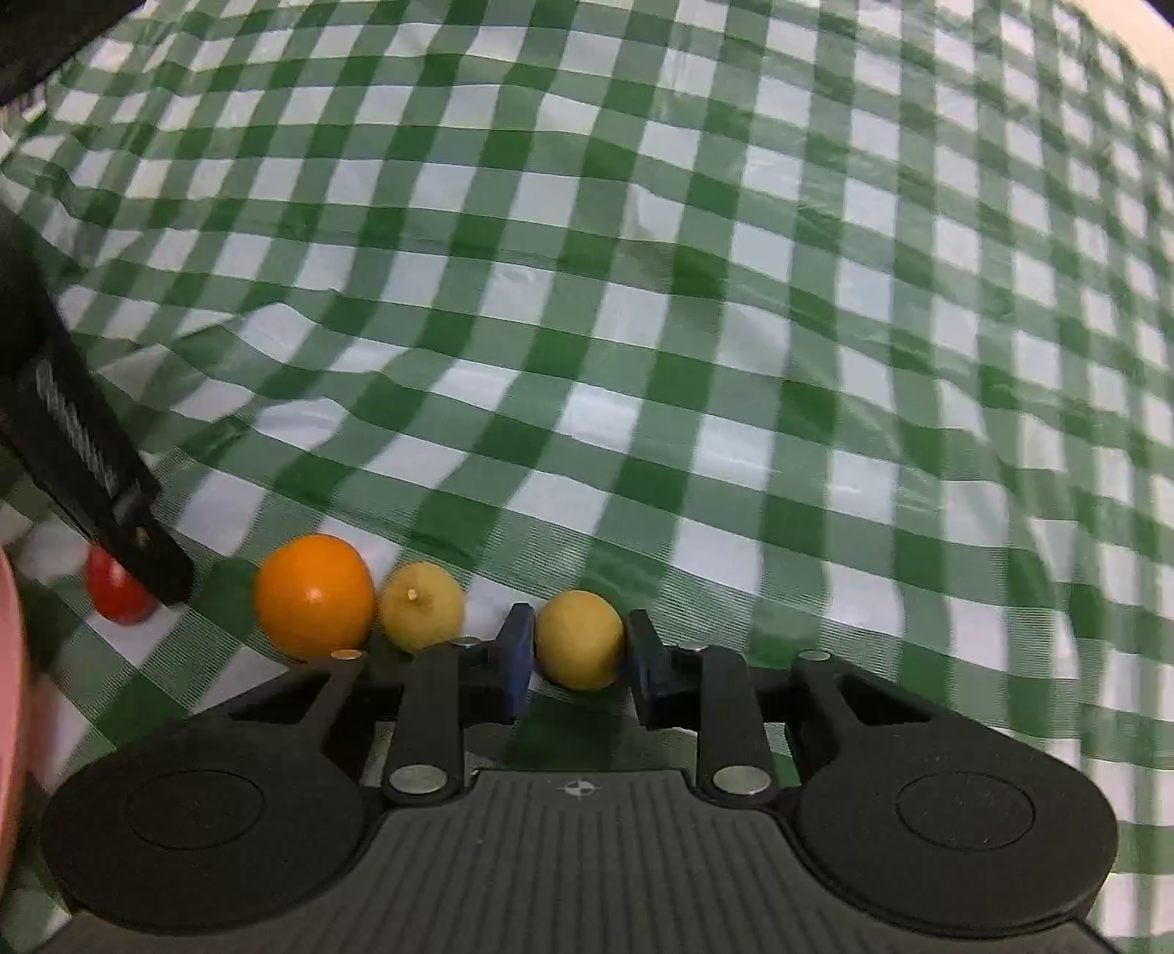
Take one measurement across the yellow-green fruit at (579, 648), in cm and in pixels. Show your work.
Physical size ≈ 2.4 cm
Edge pixels: (579, 591), (579, 690)
Size in pixels = 690 - 591 = 99 px
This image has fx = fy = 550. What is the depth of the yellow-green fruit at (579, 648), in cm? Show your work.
Depth = focal length · physical size / size in pixels = 550 · 2.4 / 99 = 13.3 cm
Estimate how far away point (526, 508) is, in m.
0.188
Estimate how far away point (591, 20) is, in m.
0.239
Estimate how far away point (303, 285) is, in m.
0.261
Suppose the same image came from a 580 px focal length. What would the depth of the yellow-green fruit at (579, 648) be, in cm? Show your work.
Depth = focal length · physical size / size in pixels = 580 · 2.4 / 99 = 14.1 cm
